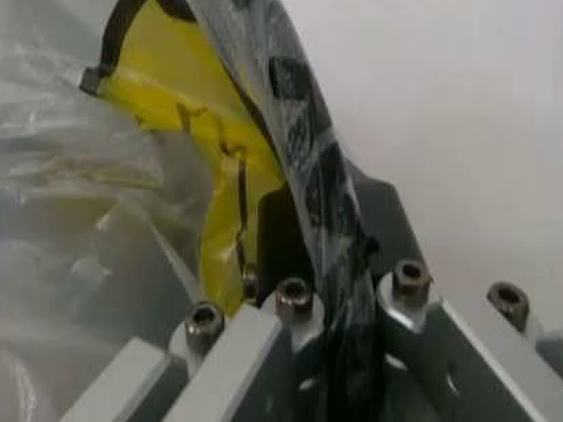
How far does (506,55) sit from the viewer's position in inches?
13.46

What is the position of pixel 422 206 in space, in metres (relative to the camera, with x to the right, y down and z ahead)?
(0.125, -0.003, 0.395)

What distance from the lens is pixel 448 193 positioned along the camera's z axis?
1.269 feet

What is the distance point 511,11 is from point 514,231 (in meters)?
0.140

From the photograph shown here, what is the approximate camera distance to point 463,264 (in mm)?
405

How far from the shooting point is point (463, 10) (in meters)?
0.337

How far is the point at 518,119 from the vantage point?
1.169 feet

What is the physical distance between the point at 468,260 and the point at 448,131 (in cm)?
9.3

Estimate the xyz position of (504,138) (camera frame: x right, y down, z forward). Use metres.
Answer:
(0.182, -0.045, 0.363)

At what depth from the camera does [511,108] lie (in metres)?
0.354

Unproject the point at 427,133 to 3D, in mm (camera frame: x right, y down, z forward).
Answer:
(122, -49, 373)

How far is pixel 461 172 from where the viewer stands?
0.379m

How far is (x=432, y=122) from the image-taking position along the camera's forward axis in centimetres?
37.0

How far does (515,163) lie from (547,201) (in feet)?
0.123

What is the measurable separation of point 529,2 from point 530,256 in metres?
0.163

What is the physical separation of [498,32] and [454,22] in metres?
0.033

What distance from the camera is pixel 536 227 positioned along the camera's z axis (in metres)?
0.382
